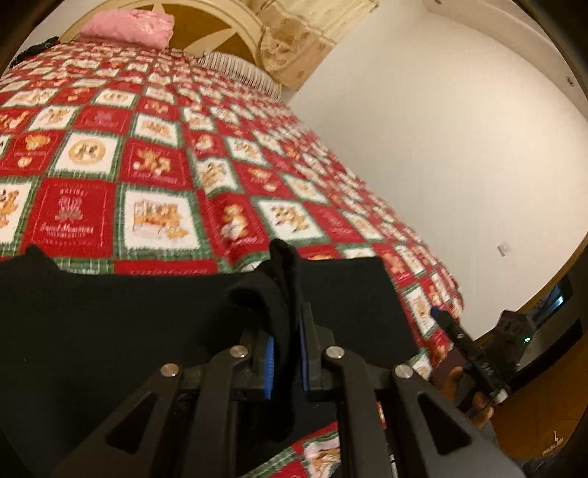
Work out how far the spot at [430, 279] is from the camera's viewpoint. (Unit: cm) -> Approximately 41.7 centimetres.
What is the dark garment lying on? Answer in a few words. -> A bed with a patterned cover
Is distance camera to the spot at [476, 256] smaller than 200 centimetres? -> Yes.
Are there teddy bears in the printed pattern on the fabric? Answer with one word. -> Yes
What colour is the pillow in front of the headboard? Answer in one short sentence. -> The pillow is pink.
Give me the range from the camera to the spot at [283, 316]. (Unit: cm) -> Approximately 9.6 centimetres.
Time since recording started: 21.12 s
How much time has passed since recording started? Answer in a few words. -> 21.12 s
Compare the bedspread at [154, 155] with the black pants at [121, 323]: which one is closer to the camera? -> The black pants.
